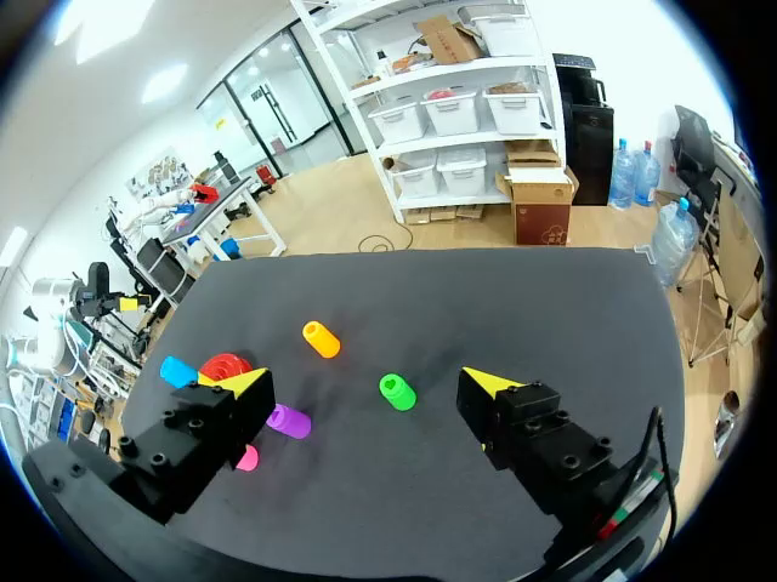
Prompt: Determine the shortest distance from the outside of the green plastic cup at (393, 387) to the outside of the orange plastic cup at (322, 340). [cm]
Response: 11

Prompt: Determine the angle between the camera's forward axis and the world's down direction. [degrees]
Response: 45

